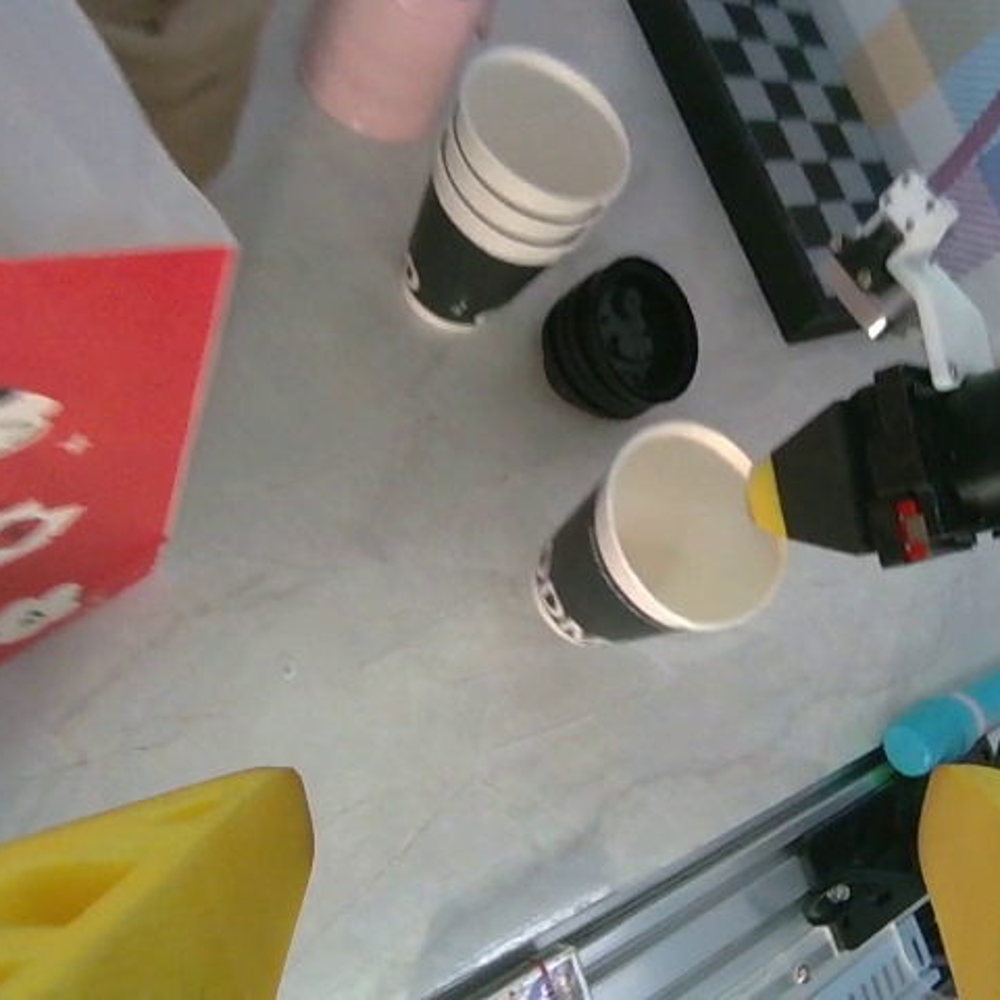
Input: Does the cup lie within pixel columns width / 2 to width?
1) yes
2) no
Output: 1
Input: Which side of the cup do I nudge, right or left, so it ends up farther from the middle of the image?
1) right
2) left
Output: 2
